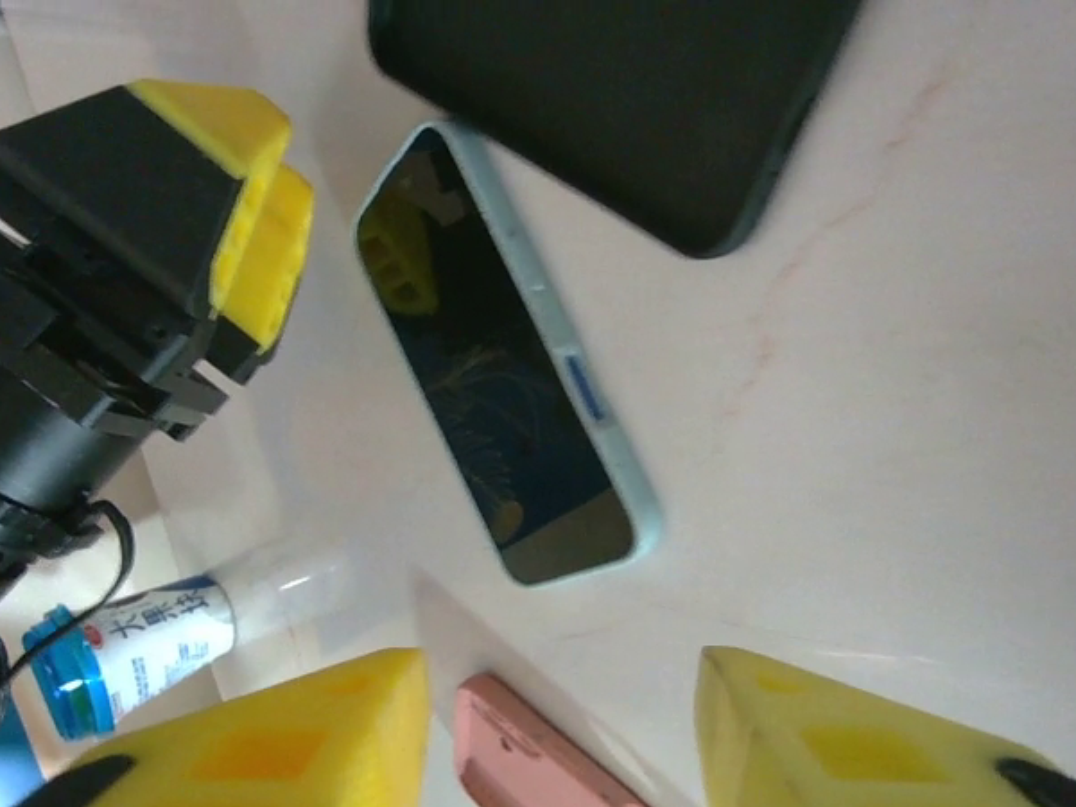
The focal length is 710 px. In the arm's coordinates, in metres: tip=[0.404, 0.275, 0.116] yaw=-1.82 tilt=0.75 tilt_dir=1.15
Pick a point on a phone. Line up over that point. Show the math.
Phone: pixel (555, 802)
Spot straight below the gripper: (857, 465)
Error right in the picture ≈ -0.094 m
Error up in the picture ≈ -0.174 m
Picture right, in the arm's axes = (cos(yaw), sin(yaw)) = (cos(-1.82), sin(-1.82)) = (-0.247, -0.969)
Picture up, in the arm's axes = (-sin(yaw), cos(yaw)) = (0.969, -0.247)
Move = error right × picture right + error up × picture up = -0.094 × (-0.247, -0.969) + (-0.174) × (0.969, -0.247) = (-0.145, 0.134) m
New position = tip + move = (0.404, 0.275) + (-0.145, 0.134) = (0.259, 0.409) m
Distance to move = √((-0.145)² + 0.134²) = 0.197 m
Lined up before the move (within 0.02 m)? 0.197 ≥ 0.02, so no
